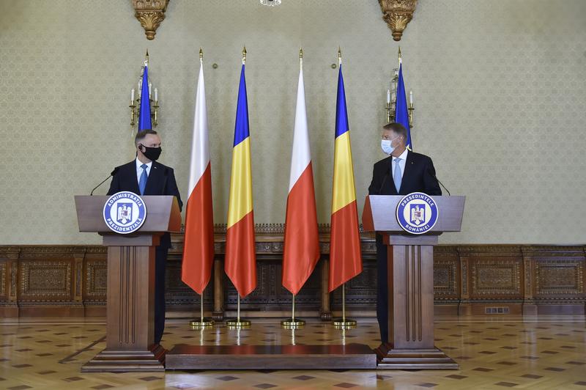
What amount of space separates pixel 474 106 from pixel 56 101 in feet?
17.7

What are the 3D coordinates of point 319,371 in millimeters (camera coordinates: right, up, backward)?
(187, -1268, -4609)

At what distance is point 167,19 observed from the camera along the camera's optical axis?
27.3 ft

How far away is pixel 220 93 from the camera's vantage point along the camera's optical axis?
8266mm

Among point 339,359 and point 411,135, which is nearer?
point 339,359

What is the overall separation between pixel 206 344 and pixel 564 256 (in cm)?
490

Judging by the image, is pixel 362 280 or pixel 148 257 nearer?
pixel 148 257

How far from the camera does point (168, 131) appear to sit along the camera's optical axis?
324 inches

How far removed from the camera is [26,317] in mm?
7949

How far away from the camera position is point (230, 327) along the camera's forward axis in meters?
7.27

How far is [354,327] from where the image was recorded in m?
7.34

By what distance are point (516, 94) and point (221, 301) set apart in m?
4.63

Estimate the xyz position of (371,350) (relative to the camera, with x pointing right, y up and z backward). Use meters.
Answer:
(0.59, -1.17, -4.80)

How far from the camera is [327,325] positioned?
7.52 metres

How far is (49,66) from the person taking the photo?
27.0ft

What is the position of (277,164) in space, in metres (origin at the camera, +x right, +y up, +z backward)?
(-0.19, 0.39, -8.23)

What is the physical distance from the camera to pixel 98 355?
467cm

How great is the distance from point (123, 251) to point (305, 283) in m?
3.82

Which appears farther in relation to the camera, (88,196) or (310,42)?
(310,42)

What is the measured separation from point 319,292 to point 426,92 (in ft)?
9.64

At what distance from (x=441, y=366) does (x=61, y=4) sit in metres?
6.62
